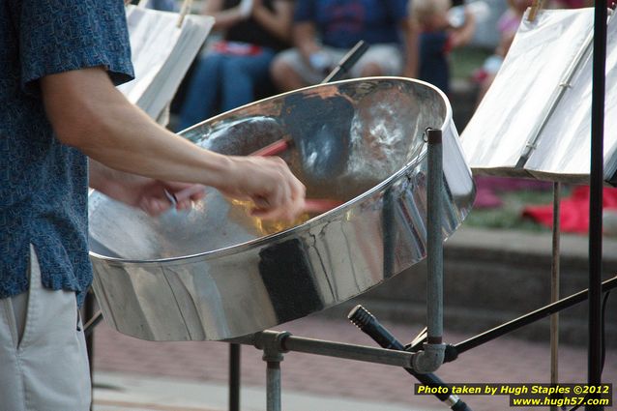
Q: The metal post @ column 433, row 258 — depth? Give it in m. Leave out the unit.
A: 2.27
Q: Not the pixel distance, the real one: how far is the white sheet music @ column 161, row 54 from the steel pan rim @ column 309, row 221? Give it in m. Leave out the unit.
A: 0.92
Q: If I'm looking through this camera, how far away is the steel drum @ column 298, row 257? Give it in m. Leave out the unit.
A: 2.23
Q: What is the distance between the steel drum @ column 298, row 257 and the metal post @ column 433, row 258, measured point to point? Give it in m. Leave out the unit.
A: 0.20
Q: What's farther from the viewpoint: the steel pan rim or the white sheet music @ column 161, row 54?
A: white sheet music
